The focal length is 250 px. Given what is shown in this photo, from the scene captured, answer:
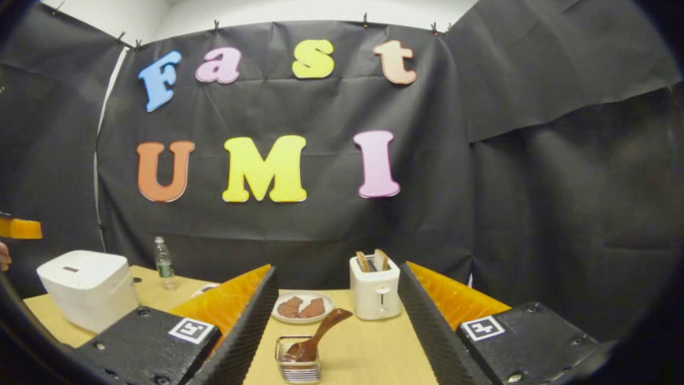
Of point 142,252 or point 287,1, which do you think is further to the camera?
point 287,1

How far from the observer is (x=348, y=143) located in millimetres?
990

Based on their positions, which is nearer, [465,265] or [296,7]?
[465,265]

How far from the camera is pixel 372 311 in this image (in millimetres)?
584

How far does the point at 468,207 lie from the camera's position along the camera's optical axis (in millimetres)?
971

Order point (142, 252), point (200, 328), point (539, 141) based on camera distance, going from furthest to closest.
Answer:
point (142, 252) > point (539, 141) > point (200, 328)

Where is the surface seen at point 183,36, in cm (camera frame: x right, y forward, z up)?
(-90.6, 89.1, 98.5)

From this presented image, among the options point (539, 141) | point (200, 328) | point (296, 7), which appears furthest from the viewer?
point (296, 7)

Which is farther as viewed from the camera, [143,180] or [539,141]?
[143,180]

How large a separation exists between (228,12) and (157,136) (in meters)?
1.326

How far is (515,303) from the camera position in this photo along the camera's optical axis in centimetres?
67.6

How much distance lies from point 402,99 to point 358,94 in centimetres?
20.1

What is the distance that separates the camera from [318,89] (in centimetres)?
99.3

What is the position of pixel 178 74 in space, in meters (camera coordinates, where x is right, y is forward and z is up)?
(-0.829, 0.895, 0.658)

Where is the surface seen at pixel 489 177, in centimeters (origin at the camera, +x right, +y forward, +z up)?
(60.7, 87.7, 5.7)

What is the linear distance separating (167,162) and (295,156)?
0.590 metres

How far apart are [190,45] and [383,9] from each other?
1.376 meters

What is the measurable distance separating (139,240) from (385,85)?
1.405 metres

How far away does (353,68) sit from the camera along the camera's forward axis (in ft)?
3.319

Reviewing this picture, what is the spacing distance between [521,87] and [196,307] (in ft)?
3.389

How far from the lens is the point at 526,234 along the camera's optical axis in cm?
68.5

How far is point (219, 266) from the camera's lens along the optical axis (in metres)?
0.921

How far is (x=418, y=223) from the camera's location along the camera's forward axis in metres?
0.992
